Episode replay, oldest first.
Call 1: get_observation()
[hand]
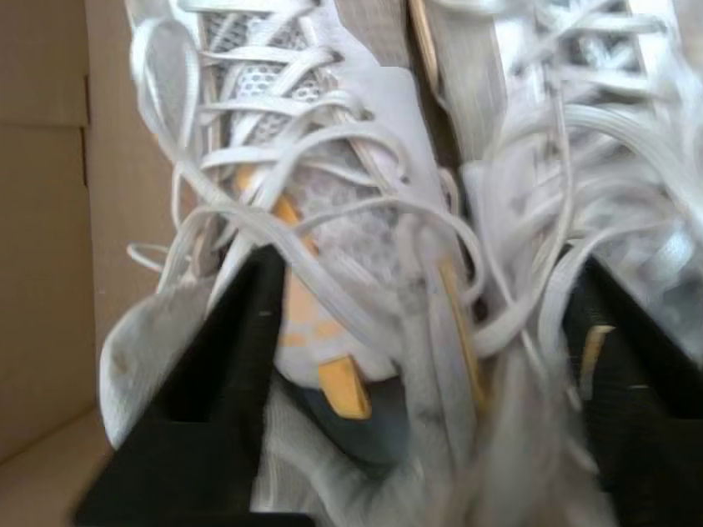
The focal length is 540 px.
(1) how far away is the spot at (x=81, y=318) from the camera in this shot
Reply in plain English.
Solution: In camera coordinates, the spot at (x=81, y=318) has a depth of 28.6 cm.
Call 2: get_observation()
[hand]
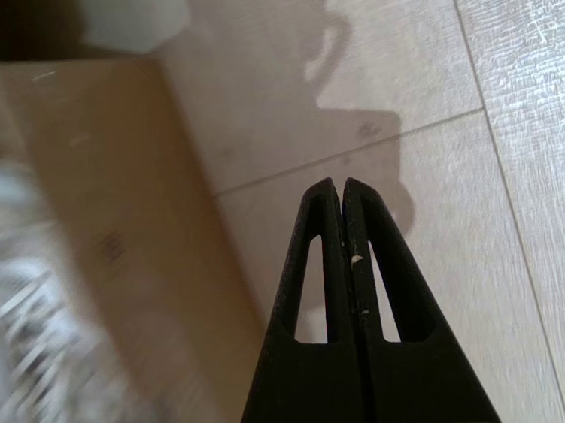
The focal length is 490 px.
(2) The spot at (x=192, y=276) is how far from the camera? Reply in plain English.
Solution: As far as I can tell, the spot at (x=192, y=276) is 23.3 cm from the camera.
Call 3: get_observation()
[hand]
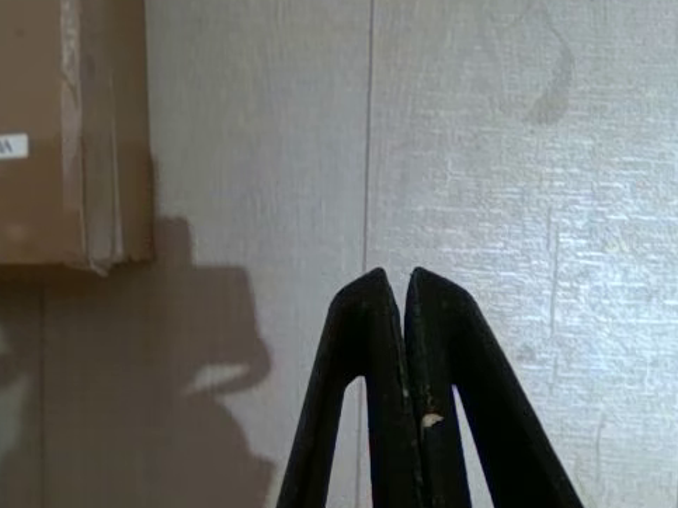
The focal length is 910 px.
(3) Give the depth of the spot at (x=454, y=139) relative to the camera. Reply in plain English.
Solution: Along the camera's viewing axis, the spot at (x=454, y=139) is 56.2 cm out.
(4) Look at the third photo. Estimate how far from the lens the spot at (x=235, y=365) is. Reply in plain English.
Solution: From the lens, the spot at (x=235, y=365) is about 58.6 cm away.
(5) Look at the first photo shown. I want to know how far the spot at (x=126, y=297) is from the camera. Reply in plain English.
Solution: The photo places the spot at (x=126, y=297) at a depth of 29.0 cm.
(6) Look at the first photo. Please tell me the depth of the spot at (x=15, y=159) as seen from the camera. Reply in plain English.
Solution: The photo places the spot at (x=15, y=159) at a depth of 23.6 cm.
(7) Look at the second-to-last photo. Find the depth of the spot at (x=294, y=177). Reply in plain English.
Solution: From where the picture was taken, the spot at (x=294, y=177) is about 27.6 cm away.
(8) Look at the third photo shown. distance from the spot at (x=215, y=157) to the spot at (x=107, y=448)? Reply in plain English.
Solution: The Euclidean distance from the spot at (x=215, y=157) to the spot at (x=107, y=448) measures 20.5 cm.
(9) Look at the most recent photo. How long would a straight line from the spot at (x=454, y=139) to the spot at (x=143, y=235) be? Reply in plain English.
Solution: From the spot at (x=454, y=139) to the spot at (x=143, y=235) it is 19.7 cm.
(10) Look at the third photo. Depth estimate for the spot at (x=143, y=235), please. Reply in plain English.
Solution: The distance from the camera to the spot at (x=143, y=235) is 53.5 cm.
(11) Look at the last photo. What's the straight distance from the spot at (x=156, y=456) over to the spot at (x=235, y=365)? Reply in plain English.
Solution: The direct distance between the spot at (x=156, y=456) and the spot at (x=235, y=365) works out to 8.2 cm.
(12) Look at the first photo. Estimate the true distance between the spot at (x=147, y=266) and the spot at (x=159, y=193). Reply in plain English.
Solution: A straight line from the spot at (x=147, y=266) to the spot at (x=159, y=193) would be 3.8 cm long.
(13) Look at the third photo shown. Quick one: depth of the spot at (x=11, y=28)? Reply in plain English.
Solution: As far as I can tell, the spot at (x=11, y=28) is 41.4 cm from the camera.
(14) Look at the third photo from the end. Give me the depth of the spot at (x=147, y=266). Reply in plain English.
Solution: The spot at (x=147, y=266) lies at roughly 28.2 cm from the camera.
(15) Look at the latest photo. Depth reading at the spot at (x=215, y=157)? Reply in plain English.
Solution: From where the picture was taken, the spot at (x=215, y=157) is about 57.3 cm away.
